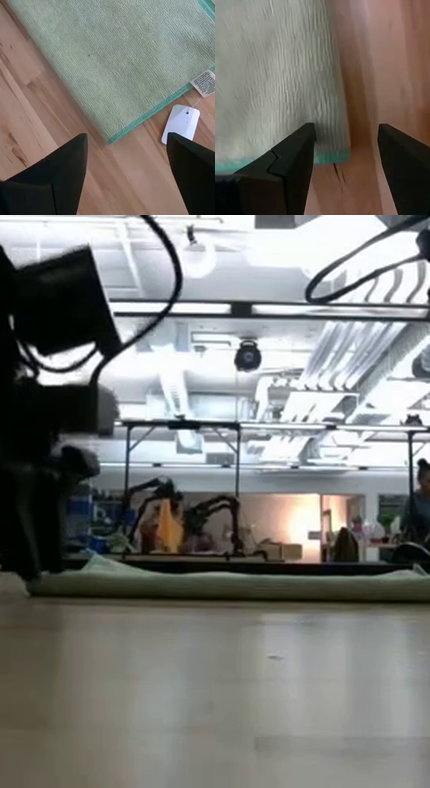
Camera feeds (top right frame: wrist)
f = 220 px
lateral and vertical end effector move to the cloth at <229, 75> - Left: 2.7 inches, up: 1.0 inches.
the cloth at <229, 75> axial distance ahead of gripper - 0.9 inches.
